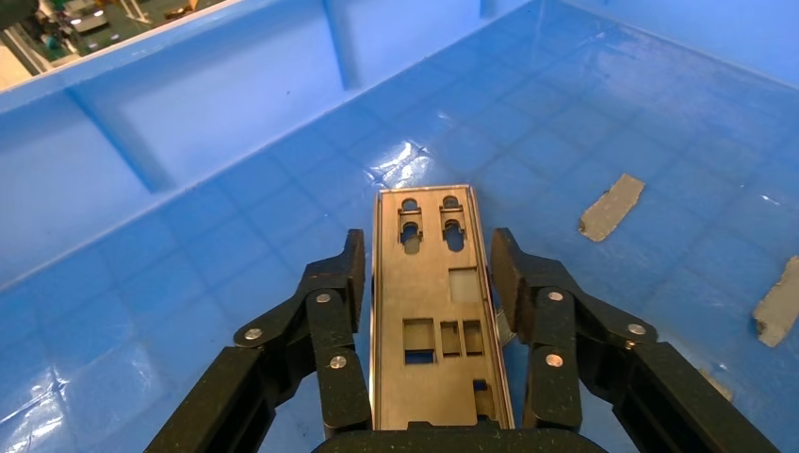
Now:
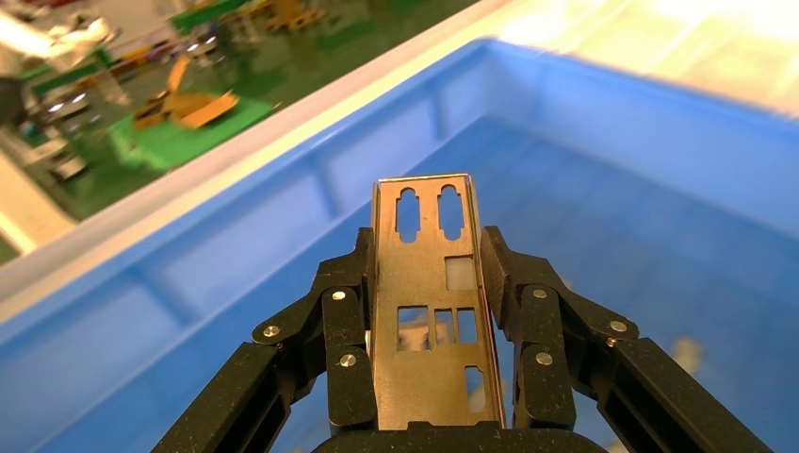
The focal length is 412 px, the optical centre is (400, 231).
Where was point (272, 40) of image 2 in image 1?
out of view
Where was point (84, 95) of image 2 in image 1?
[103, 12]
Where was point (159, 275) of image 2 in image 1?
[112, 111]
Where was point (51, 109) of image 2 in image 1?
[70, 22]
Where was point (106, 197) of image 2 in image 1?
hidden
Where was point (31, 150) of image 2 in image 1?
[49, 63]
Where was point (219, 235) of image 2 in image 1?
[192, 76]
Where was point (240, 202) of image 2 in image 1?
[222, 35]
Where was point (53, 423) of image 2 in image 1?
out of view
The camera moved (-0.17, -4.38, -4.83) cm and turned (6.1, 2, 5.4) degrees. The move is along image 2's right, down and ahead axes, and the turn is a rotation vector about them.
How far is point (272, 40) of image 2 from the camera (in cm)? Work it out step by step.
In image 1: out of view, so can't triangulate
Depth by eye ≈ 349.6 cm
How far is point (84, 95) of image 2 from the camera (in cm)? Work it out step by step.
In image 1: (103, 12)
Lens distortion: small
With the camera's turn undone = (103, 12) rotated by (-6.1, -2, -5.4) degrees = (78, 89)
Parallax in x = 78 − 84 = -6 px, too small to triangulate
Depth by eye ≈ 303.2 cm
